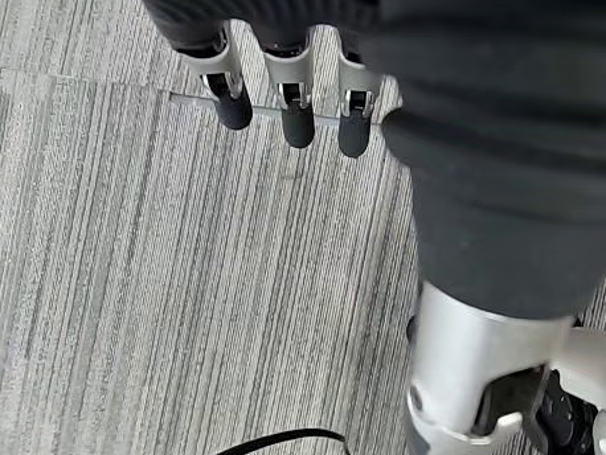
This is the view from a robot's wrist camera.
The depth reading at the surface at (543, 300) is 0.077 m.
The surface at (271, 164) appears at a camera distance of 0.553 m.
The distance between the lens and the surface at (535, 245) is 0.066 m.
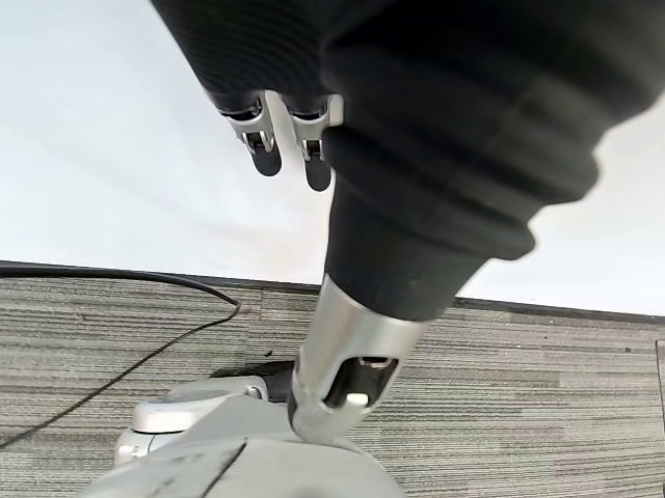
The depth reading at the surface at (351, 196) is 0.065 m.
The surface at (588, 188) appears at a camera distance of 0.062 m.
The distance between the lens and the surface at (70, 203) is 0.235 m.
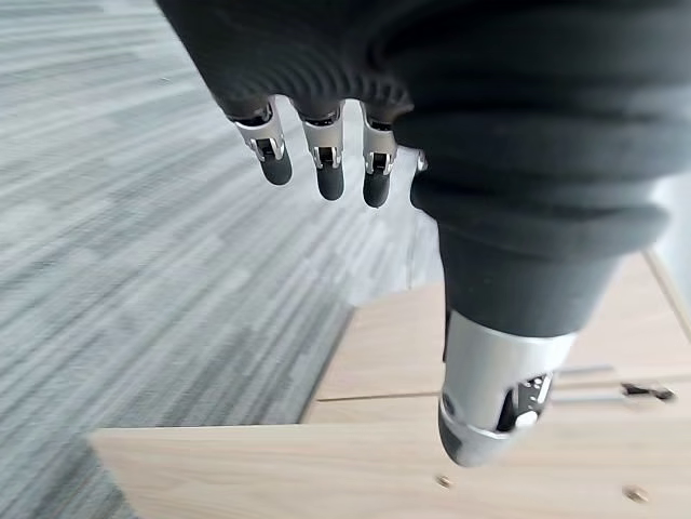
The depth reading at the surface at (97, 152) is 0.676 m.
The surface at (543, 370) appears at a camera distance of 0.070 m.
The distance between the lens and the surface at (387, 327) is 0.991 m.
